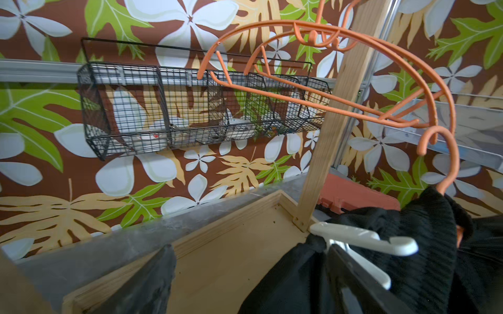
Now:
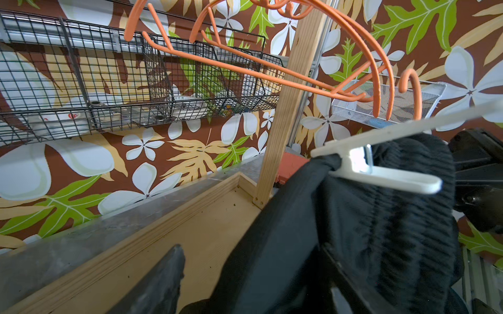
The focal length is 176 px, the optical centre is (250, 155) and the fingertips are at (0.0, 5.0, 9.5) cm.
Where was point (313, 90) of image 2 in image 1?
[358, 116]
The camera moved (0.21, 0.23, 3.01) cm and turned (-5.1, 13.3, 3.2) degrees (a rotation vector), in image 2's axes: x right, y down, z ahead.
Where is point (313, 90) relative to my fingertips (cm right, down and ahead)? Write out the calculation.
In image 1: (358, 116)
Lens distortion: small, but non-square pixels can throw off triangulation
Depth by eye ~ 25.5 cm
Right of the camera ~ 9.1 cm
Down from the camera ~ -8.8 cm
Offset = (right, down, depth) - fingertips = (9.1, -8.8, 25.5) - (0.0, 5.0, 9.5) = (9.1, -13.8, 16.0) cm
Between the fingers? no
